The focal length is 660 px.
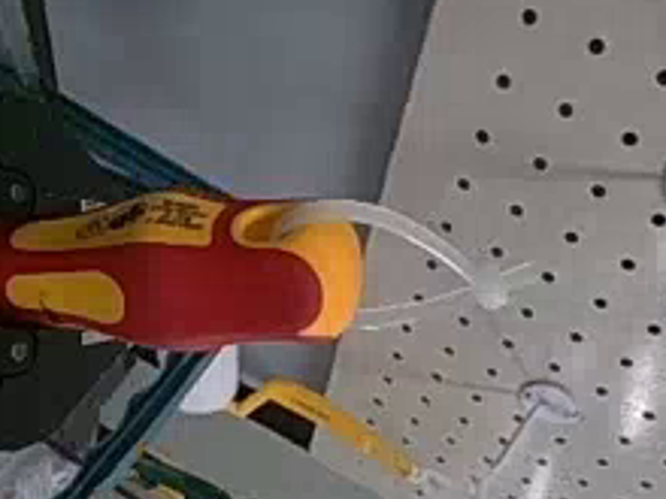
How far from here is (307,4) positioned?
34.0 centimetres

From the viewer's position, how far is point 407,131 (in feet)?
1.044

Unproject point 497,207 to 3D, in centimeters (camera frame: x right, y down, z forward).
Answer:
(8.1, -2.1, 31.7)

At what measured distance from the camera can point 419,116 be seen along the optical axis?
0.311 metres

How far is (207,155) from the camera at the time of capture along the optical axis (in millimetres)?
445

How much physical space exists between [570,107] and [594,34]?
0.033 metres

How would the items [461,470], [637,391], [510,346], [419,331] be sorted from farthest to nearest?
[461,470] → [419,331] → [510,346] → [637,391]

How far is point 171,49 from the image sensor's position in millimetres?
404

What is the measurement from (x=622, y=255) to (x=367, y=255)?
14.3 cm

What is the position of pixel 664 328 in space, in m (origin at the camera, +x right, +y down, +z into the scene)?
(0.163, 0.039, 0.308)

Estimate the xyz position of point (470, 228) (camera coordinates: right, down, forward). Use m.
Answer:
(0.071, -0.011, 0.333)

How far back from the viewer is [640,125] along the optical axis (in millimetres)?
258

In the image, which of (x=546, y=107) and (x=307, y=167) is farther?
(x=307, y=167)

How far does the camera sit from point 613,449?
375mm

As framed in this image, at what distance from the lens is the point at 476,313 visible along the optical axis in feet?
1.196

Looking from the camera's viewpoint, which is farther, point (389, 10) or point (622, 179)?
point (389, 10)

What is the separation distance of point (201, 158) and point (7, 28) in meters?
0.219

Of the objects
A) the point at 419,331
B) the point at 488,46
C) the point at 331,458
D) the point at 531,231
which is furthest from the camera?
the point at 331,458

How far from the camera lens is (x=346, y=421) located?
13.67 inches

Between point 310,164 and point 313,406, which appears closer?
point 313,406

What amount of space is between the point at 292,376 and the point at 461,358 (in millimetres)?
205

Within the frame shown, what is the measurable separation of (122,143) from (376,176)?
16.8 cm

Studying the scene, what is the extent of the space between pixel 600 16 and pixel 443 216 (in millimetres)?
126
